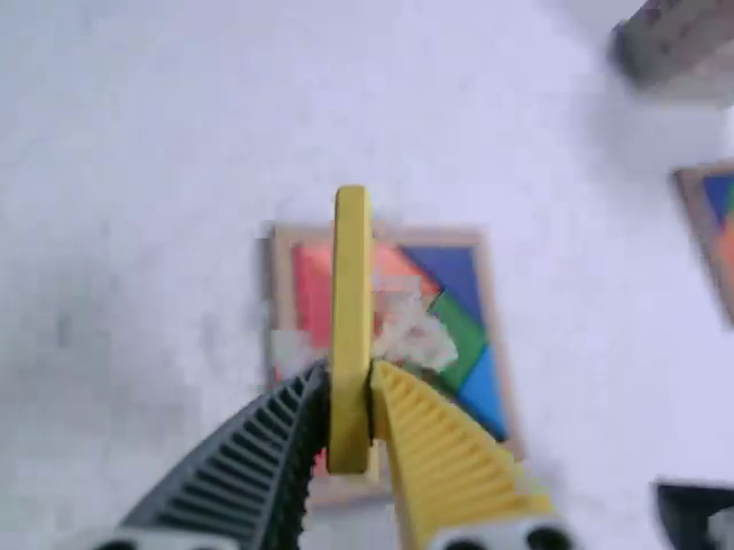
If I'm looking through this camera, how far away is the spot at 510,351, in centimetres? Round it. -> Roughly 27 cm.
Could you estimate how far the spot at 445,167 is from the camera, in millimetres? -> The depth is 283 mm.
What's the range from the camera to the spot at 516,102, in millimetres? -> The spot at 516,102 sits about 315 mm away.
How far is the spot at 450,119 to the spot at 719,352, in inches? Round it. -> I'd say 9 in.
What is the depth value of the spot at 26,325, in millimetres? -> That's 188 mm.
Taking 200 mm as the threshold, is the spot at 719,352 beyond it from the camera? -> Yep.
